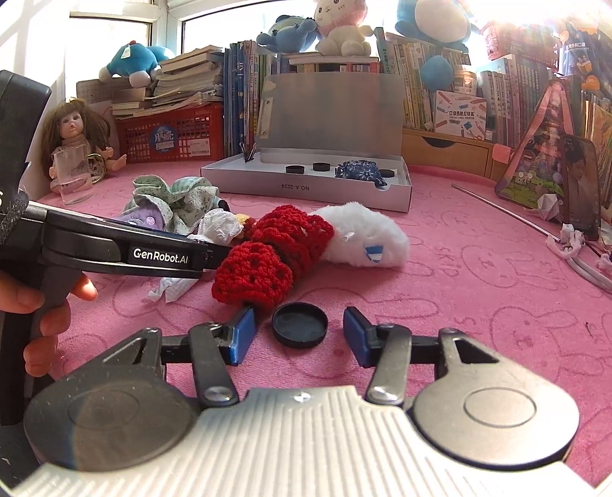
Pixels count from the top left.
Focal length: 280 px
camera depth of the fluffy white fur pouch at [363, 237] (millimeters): 193
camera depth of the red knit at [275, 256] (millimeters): 172
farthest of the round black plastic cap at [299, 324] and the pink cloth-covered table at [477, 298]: pink cloth-covered table
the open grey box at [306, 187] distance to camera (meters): 0.359
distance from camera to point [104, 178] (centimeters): 54.7
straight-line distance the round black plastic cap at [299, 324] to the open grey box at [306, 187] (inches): 9.3
